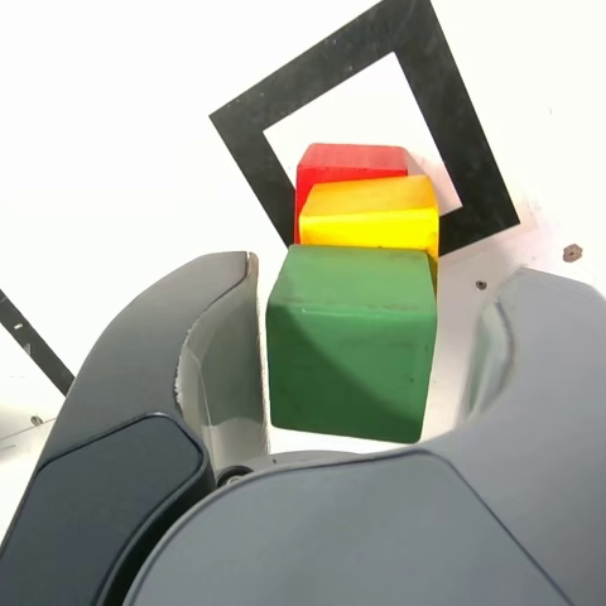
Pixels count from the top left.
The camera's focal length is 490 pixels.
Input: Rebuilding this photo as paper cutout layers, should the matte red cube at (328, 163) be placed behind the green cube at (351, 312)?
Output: yes
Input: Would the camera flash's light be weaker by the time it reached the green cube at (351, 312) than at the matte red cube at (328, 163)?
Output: no
